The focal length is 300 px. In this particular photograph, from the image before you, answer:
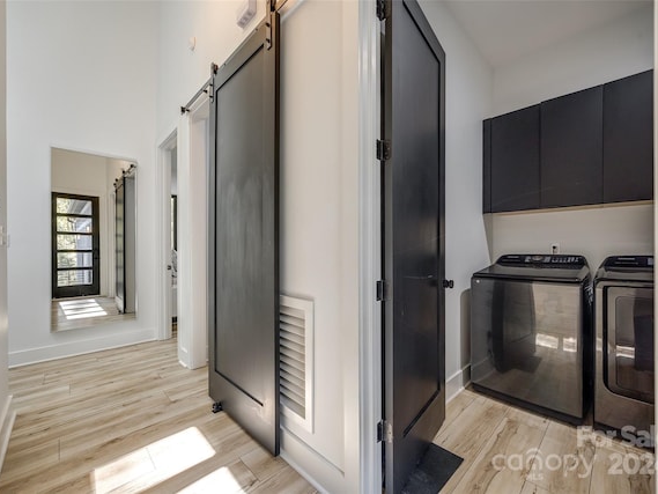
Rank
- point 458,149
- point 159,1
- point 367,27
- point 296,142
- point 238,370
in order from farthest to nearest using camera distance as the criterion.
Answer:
1. point 159,1
2. point 458,149
3. point 238,370
4. point 296,142
5. point 367,27

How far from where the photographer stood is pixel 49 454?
5.20ft

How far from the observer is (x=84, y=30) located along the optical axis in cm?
309

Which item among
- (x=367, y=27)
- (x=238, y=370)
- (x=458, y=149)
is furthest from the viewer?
(x=458, y=149)

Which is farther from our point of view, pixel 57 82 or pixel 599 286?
pixel 57 82

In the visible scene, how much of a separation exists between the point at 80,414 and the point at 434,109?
2970 millimetres

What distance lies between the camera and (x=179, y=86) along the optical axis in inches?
112

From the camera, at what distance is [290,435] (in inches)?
60.5

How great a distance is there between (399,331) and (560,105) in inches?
87.4

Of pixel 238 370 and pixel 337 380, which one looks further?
pixel 238 370

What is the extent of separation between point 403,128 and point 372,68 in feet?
0.91

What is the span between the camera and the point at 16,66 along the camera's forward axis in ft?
8.97

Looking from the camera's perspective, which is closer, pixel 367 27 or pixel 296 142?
pixel 367 27

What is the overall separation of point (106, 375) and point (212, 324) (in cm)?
132

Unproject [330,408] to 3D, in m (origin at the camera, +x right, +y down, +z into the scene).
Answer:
(0.01, 0.74, 1.35)

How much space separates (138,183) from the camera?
3401 millimetres

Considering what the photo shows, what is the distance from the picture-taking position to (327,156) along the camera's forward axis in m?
1.35

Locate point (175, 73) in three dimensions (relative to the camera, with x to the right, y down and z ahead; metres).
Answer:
(-1.55, -1.75, 2.96)

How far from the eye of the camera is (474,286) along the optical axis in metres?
2.23

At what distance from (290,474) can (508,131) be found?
2.84 meters

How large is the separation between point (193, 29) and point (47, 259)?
8.54ft

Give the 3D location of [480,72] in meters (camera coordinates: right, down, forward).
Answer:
(1.29, -1.49, 2.54)

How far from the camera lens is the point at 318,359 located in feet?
4.61
